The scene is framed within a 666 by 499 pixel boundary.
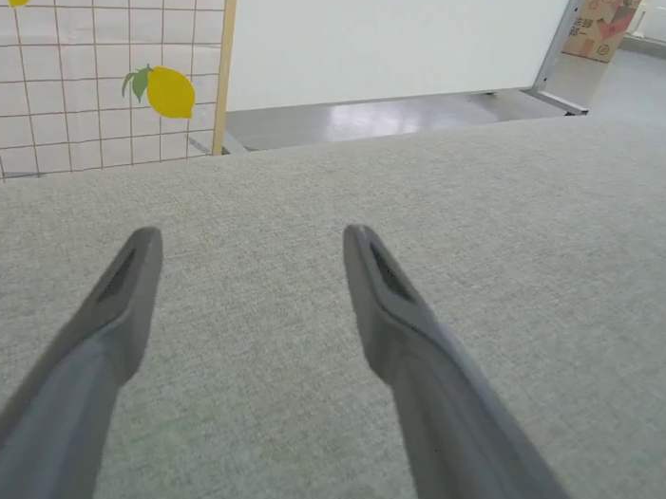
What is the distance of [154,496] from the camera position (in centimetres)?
10.7

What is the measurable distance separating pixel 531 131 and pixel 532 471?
37.7 centimetres

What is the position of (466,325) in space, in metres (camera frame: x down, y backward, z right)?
(0.027, -0.182, 0.046)

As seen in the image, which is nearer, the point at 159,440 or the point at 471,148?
the point at 159,440

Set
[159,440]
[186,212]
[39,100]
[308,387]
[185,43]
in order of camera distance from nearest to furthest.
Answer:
1. [159,440]
2. [308,387]
3. [186,212]
4. [39,100]
5. [185,43]

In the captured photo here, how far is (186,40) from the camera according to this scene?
2.129ft

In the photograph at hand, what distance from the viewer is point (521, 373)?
17.0cm

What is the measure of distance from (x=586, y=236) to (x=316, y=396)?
7.17 inches

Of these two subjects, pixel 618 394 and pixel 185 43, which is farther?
pixel 185 43

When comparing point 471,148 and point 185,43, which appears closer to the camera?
point 471,148

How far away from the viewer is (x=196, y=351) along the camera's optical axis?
0.466ft

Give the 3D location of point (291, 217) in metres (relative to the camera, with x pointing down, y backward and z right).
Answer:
(-0.015, -0.217, -0.020)

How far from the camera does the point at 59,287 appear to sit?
0.15 meters

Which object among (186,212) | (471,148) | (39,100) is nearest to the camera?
(186,212)

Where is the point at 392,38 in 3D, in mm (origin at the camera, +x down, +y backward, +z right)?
(-510, -1126, 142)

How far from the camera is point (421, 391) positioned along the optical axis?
8.3 centimetres

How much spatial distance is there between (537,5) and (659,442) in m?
1.48

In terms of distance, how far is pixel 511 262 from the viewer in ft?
0.74

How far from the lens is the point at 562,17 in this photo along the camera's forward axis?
145.3 cm

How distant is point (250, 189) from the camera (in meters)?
0.23

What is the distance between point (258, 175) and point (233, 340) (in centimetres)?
12.3

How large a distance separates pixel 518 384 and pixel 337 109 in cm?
109.9

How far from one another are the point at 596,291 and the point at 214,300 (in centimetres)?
16.0
